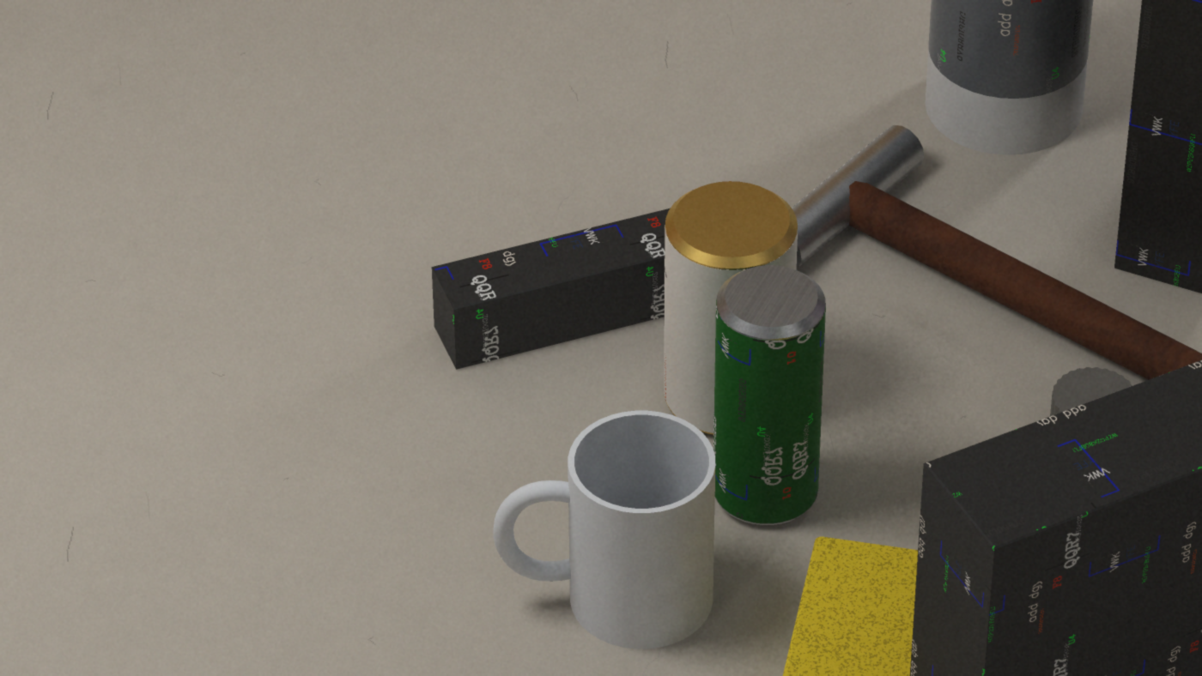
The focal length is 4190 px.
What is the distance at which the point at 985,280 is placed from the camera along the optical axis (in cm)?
220.7

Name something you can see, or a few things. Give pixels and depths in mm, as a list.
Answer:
- hammer (971, 257): 2212 mm
- box (551, 290): 2171 mm

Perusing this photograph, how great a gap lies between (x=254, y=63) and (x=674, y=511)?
20.35 inches

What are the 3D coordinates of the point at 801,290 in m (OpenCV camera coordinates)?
(0.097, -0.023, 2.028)

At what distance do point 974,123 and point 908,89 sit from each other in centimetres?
6.4

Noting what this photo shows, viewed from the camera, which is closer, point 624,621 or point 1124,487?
point 1124,487

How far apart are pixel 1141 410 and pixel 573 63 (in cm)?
60.7

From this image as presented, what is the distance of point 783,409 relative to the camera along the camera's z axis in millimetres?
2040

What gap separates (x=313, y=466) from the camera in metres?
2.13

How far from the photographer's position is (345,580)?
2.07m

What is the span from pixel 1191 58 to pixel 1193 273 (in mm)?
141

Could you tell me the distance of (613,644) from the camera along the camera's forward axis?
6.687 ft

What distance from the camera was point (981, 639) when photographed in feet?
6.02

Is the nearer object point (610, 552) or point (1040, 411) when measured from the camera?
point (610, 552)

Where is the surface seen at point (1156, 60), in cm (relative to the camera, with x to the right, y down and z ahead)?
(28.3, -14.2, 213.8)

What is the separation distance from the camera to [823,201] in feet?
7.36

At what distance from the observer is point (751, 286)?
2.03 meters

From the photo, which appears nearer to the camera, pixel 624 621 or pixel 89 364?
pixel 624 621
